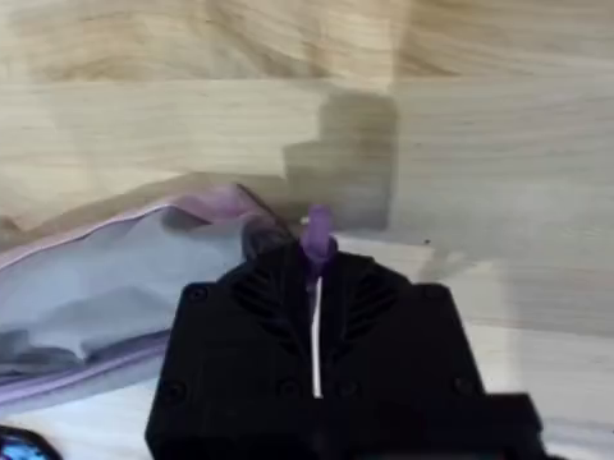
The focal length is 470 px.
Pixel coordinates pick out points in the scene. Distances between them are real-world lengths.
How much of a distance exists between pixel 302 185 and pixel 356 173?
0.026 m

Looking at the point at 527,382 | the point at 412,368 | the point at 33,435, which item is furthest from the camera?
the point at 33,435

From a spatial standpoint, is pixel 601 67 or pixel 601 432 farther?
pixel 601 432

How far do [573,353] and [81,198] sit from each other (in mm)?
274

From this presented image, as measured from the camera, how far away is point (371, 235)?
8.82 inches

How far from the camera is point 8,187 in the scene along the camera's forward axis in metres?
0.258

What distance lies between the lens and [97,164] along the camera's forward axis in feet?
0.762

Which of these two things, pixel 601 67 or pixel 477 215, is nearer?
pixel 601 67

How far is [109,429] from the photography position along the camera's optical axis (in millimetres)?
453

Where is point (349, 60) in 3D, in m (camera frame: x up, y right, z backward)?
(0.063, 0.016, -0.172)

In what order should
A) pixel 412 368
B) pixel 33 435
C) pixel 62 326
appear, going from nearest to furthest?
1. pixel 412 368
2. pixel 62 326
3. pixel 33 435

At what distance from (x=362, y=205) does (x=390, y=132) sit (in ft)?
0.129

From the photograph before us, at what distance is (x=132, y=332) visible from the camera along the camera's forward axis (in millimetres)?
226

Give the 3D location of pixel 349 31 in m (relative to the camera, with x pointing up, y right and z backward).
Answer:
(0.071, 0.015, -0.165)

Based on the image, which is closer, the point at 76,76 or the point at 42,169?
the point at 76,76

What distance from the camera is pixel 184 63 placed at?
0.187m

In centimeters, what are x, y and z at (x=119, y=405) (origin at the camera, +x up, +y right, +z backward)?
(-15.4, -16.4, -41.3)

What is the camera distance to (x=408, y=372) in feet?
0.394

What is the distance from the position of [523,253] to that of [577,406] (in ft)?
0.420

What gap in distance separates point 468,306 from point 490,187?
74 mm

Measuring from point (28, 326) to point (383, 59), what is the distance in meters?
0.208

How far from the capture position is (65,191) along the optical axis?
251 mm

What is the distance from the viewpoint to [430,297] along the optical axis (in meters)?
0.149
